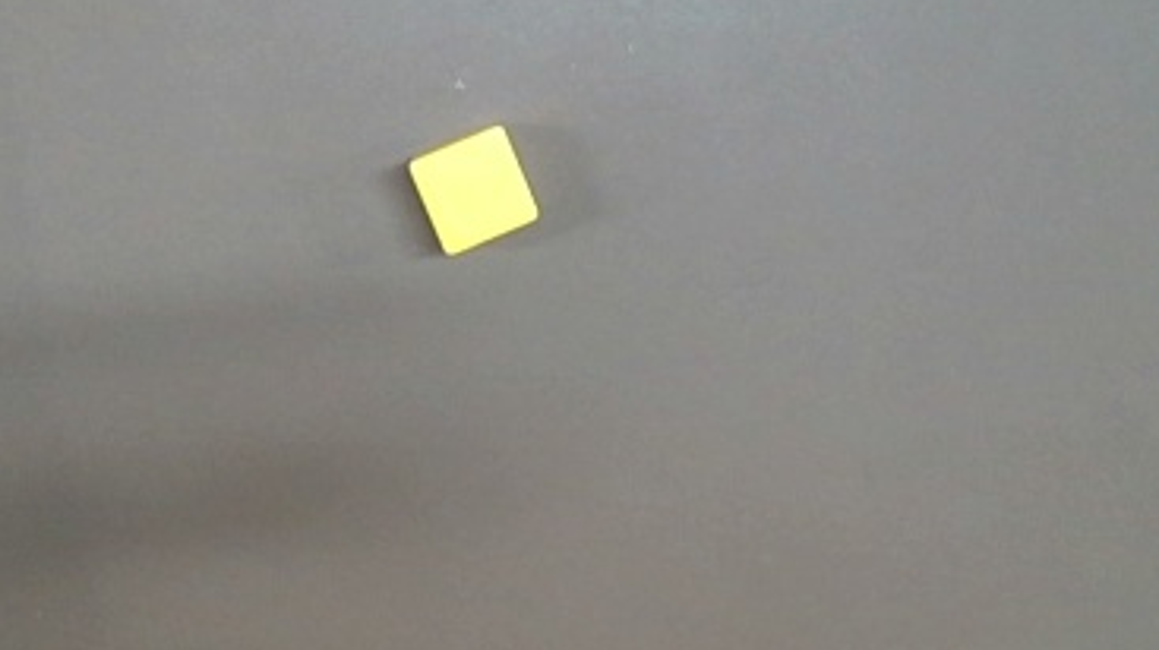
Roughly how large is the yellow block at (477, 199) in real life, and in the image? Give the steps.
Real size ≈ 5.0 cm
Edges: (455, 144), (493, 238)
Apparent size = √((493 − 455)² + (238 − 144)²) = 101 px
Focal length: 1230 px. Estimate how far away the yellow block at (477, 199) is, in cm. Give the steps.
Depth = focal length × real size ÷ apparent size = 1230 × 5.0 ÷ 101 = 60.9 cm
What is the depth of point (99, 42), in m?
0.630
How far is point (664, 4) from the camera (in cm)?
62.4
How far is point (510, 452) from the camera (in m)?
0.671
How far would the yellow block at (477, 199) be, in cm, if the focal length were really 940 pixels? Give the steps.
Depth = focal length × real size ÷ apparent size = 940 × 5.0 ÷ 101 = 46.5 cm
